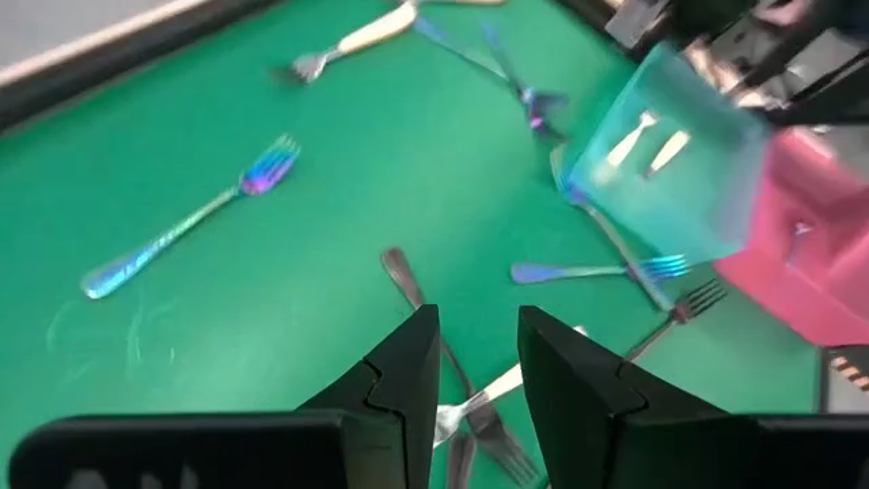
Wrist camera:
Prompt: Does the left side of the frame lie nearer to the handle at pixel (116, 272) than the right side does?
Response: yes

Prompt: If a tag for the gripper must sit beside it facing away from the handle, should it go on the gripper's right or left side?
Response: right

